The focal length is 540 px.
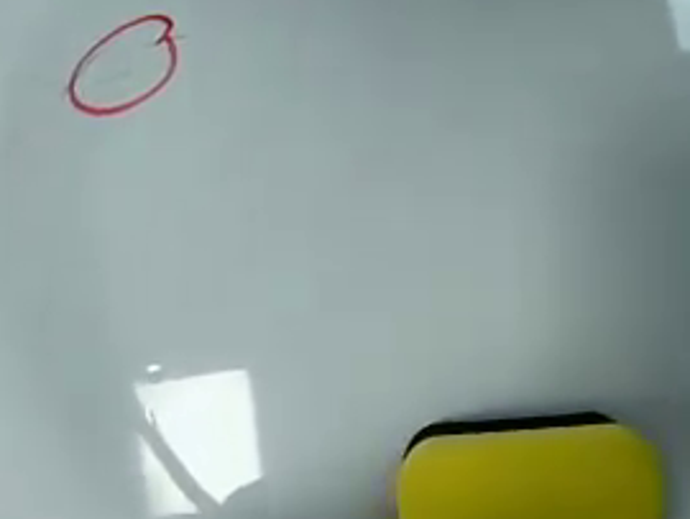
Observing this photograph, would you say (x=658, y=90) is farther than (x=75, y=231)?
No

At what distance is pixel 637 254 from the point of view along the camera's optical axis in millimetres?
109

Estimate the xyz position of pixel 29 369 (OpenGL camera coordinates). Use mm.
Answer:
(-94, -25, -137)

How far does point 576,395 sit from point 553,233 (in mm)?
36

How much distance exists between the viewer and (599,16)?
0.394 feet

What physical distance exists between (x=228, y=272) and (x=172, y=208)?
0.079 ft

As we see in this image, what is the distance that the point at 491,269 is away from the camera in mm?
115

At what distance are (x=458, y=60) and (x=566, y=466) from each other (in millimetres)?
96

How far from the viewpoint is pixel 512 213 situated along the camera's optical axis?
116 mm

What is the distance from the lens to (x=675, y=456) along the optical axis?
100mm

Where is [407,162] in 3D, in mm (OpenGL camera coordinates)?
(14, 23, -123)

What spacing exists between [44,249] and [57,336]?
0.026 meters

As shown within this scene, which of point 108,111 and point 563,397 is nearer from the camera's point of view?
point 563,397

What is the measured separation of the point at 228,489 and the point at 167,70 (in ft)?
0.370

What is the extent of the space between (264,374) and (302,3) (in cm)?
9.7

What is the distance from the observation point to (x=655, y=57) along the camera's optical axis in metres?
0.116

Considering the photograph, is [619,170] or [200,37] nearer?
[619,170]

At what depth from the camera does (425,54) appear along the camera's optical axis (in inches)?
4.98

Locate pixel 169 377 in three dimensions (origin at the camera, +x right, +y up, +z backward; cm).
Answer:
(-4.4, -2.7, -12.7)

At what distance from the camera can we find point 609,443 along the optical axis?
8.3cm

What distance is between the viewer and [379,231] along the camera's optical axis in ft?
0.398
